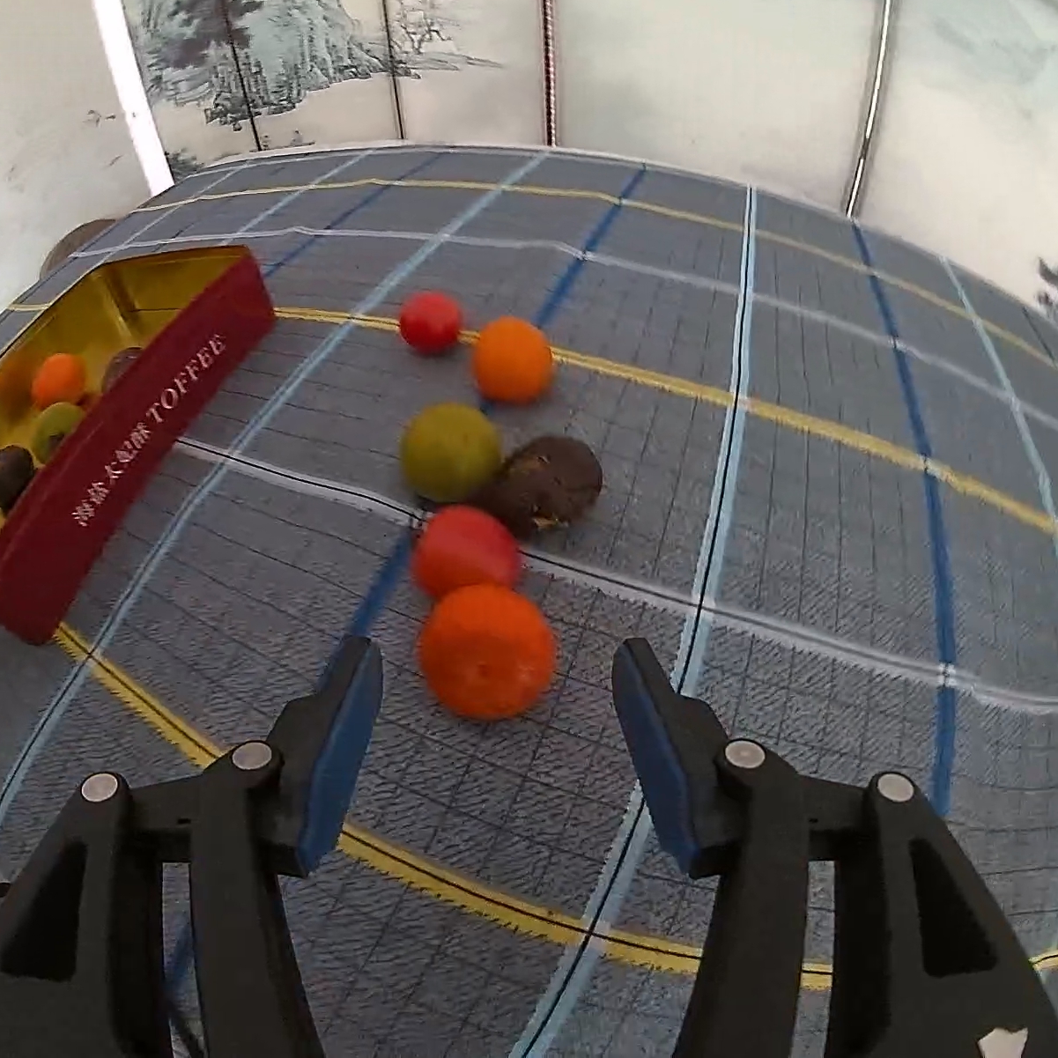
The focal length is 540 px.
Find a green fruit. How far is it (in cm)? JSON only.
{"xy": [449, 453], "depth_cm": 18.2}
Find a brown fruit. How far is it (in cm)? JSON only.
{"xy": [544, 484], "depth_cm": 17.4}
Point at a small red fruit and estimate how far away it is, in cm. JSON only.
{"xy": [430, 321], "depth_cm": 24.2}
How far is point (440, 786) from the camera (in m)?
0.142
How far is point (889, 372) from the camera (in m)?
0.241
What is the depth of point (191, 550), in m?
0.197
